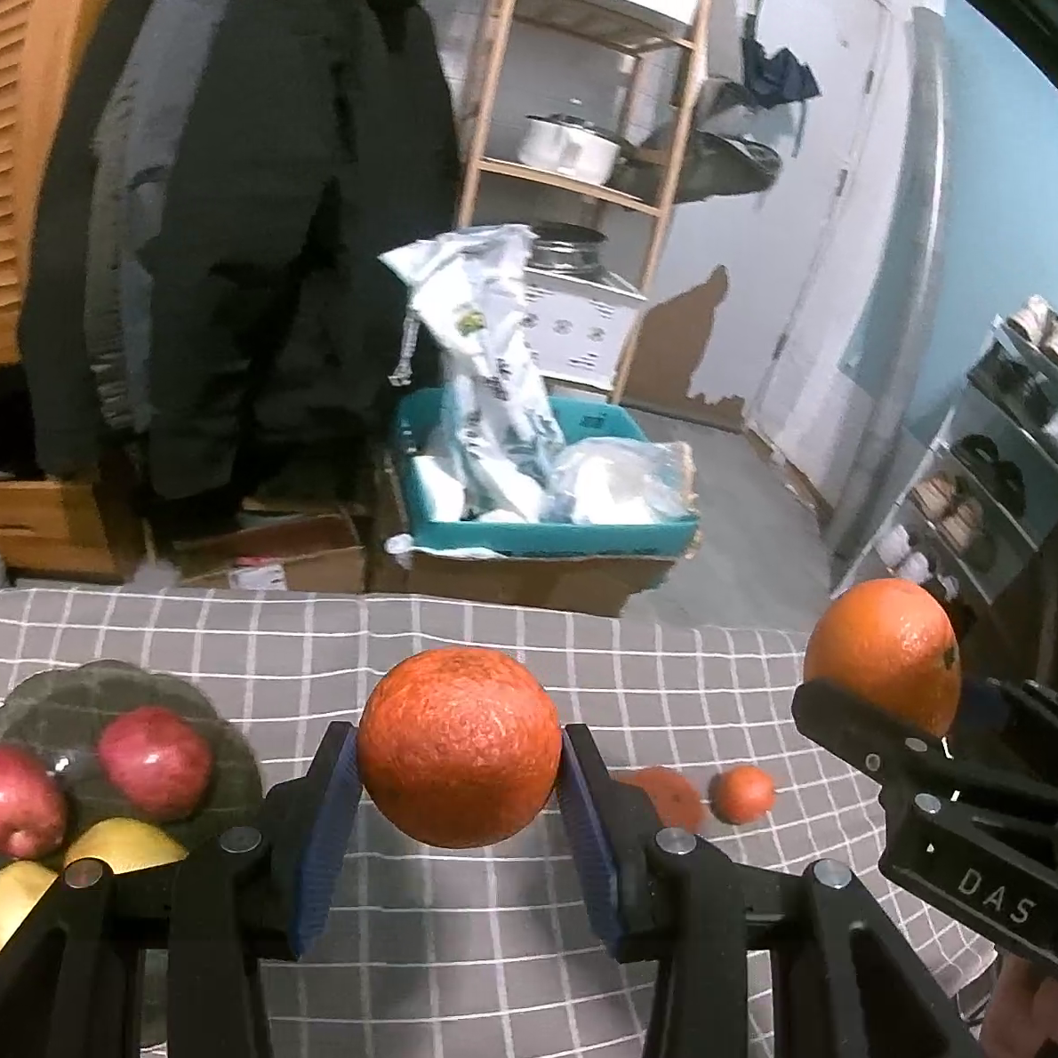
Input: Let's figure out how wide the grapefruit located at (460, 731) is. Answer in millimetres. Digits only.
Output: 41
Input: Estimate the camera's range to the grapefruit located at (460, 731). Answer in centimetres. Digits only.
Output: 9.9
